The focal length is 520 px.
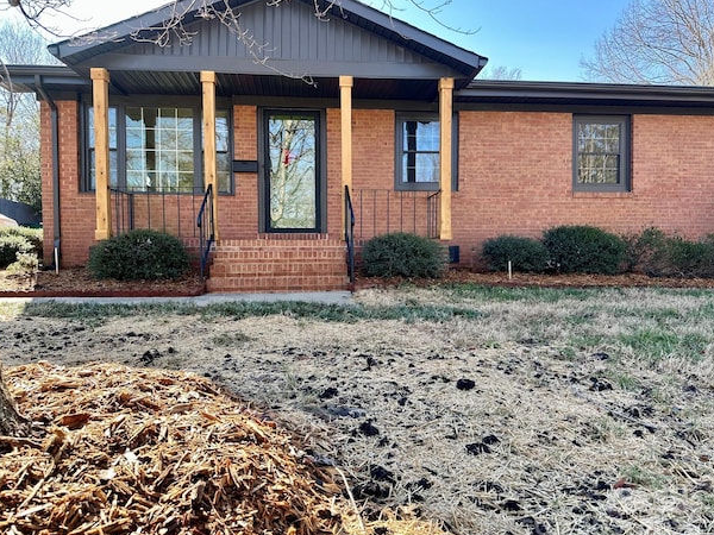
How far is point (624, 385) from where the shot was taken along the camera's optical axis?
2971mm

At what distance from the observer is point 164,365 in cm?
318

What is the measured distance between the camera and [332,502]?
1723mm

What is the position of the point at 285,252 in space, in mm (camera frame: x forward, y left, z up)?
(7975, 1112, 229)

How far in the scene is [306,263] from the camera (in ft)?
25.7

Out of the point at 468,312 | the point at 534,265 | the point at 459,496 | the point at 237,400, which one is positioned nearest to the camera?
the point at 459,496

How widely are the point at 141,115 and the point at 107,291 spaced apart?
406 cm

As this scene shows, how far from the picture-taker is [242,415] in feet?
7.01

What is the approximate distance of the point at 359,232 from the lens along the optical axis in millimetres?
9661

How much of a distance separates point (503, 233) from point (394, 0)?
22.0ft

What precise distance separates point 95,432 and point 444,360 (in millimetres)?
2265

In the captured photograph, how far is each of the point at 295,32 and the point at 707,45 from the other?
19.1 meters

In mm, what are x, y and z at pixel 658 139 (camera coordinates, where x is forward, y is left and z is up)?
(10439, -6011, 2548)

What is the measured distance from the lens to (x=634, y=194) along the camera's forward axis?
10.4 metres

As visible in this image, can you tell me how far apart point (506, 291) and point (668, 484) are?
5.32 meters

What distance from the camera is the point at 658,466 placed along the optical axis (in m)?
2.06

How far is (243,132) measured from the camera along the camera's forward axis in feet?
30.8

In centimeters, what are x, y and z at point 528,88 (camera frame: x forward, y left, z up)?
(950, -313, 325)

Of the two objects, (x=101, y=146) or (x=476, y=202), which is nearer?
(x=101, y=146)

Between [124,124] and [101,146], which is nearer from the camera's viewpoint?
[101,146]

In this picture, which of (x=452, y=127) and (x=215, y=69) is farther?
(x=452, y=127)

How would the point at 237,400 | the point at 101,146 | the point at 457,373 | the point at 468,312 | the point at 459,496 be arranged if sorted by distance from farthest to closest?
the point at 101,146 → the point at 468,312 → the point at 457,373 → the point at 237,400 → the point at 459,496

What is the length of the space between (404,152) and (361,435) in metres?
8.22
